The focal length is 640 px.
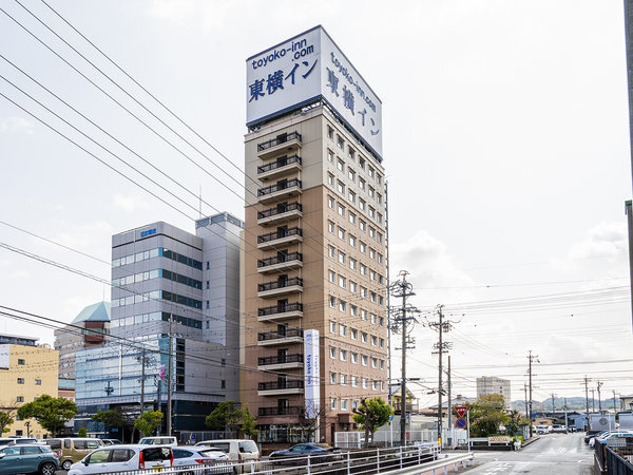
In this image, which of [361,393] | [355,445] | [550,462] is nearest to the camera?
[550,462]

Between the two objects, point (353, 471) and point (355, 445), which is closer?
point (353, 471)

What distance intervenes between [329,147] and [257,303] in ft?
68.4

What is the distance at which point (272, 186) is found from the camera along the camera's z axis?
7825cm

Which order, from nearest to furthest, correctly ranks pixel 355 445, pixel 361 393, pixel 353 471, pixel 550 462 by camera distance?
pixel 353 471 < pixel 550 462 < pixel 355 445 < pixel 361 393

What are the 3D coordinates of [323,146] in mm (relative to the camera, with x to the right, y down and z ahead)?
(817, -10876, 76000)

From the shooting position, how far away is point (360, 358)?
258 feet

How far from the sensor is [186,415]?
7988 centimetres

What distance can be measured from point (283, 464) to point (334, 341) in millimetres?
36243

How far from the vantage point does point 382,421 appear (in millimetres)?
60688

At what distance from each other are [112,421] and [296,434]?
23.7 meters

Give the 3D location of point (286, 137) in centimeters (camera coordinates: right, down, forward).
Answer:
(-373, -1235, 7900)

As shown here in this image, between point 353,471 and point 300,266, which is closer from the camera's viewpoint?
point 353,471

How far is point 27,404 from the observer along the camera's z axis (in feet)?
237

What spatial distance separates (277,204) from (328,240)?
829 cm

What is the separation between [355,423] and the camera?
73.1m

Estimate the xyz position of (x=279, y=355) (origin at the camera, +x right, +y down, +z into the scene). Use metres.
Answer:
(-4.32, 13.58, 73.62)

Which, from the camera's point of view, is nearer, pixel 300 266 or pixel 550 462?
pixel 550 462

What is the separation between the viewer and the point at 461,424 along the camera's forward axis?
38.1 m

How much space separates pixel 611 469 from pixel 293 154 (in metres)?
60.2

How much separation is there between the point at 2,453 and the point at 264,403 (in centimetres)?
4499

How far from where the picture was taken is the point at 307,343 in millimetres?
66375

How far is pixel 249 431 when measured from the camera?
69.4m
